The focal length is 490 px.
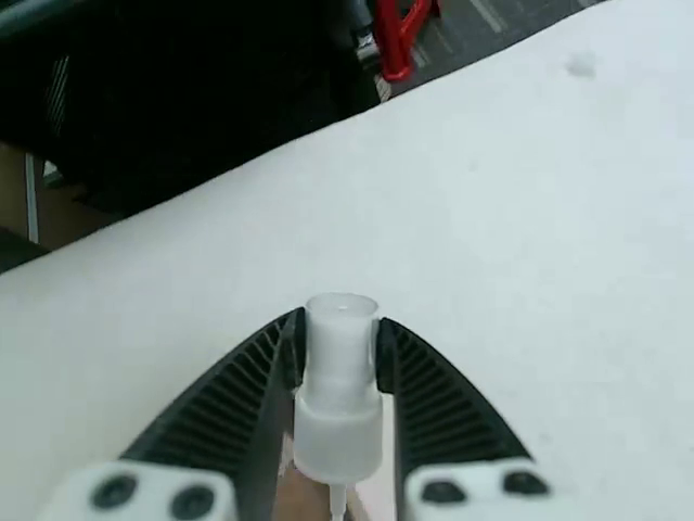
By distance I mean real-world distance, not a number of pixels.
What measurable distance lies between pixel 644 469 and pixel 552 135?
267 millimetres

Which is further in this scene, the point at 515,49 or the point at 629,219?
the point at 515,49

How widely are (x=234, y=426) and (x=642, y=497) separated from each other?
309mm

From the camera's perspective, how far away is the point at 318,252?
429mm

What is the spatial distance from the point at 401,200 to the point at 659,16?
0.299 m

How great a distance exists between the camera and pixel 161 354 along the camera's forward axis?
1.395ft

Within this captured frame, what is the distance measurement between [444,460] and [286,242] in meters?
0.370

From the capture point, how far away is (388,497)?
32.9cm

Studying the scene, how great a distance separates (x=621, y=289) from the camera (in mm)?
354

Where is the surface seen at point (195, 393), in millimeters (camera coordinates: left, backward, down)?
(34, -100, 27)

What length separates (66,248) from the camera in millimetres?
502

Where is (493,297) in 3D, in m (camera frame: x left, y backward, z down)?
(-0.101, -0.372, 0.028)

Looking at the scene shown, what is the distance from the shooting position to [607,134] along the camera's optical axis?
1.354 ft

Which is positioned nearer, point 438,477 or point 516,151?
point 438,477

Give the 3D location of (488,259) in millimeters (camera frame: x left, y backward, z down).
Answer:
(-100, -386, -1)

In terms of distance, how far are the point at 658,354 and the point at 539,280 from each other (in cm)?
9.1

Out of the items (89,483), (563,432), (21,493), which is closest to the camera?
(89,483)

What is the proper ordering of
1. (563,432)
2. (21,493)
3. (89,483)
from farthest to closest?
(21,493) > (563,432) > (89,483)

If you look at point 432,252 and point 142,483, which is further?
point 432,252

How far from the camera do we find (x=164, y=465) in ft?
0.264

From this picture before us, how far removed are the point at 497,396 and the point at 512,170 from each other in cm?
19.0

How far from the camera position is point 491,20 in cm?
152.3

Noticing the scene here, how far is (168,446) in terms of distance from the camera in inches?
3.34
